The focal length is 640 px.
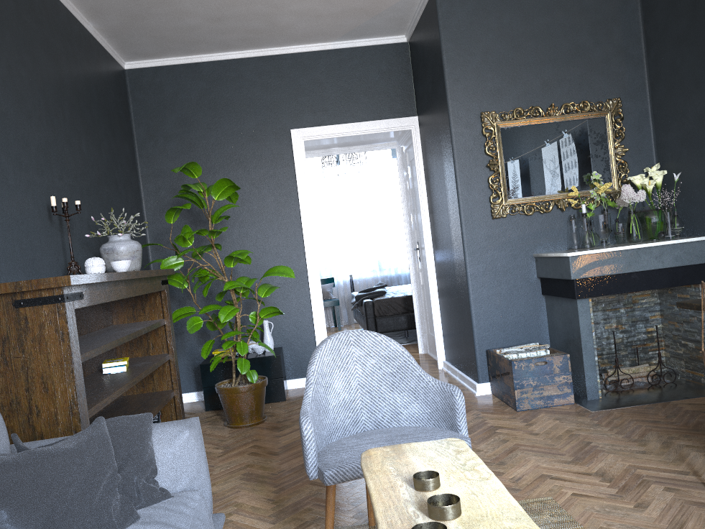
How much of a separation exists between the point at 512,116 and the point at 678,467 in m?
2.68

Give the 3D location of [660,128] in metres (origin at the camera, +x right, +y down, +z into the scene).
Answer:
(2.22, -0.98, 4.63)

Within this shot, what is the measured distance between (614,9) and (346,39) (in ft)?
7.14

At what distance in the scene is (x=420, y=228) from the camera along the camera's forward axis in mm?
6385

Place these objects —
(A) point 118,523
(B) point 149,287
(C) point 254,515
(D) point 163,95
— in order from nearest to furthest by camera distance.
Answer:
(A) point 118,523 → (C) point 254,515 → (B) point 149,287 → (D) point 163,95

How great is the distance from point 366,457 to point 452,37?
3.62 m

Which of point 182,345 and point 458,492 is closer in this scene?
point 458,492

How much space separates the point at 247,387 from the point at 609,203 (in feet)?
9.46

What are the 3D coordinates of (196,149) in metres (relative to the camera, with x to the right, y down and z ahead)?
(-1.37, -1.00, 5.59)

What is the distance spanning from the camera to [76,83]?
4198 mm

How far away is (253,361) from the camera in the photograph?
5.12 m

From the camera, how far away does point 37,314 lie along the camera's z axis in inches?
94.5

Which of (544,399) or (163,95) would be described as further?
(163,95)

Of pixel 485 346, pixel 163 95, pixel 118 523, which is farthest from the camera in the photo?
pixel 163 95

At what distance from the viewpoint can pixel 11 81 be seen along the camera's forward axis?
318cm

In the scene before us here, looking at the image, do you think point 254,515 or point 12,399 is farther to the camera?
point 254,515

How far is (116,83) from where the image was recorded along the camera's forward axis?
5196 mm

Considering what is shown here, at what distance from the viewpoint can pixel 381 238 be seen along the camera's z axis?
10.3 m

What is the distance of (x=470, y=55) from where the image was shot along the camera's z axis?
4619mm

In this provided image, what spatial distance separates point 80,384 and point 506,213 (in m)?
3.17

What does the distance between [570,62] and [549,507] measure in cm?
331

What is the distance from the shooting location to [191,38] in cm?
515

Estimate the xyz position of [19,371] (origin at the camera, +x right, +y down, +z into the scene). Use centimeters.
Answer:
(-126, 40, 240)
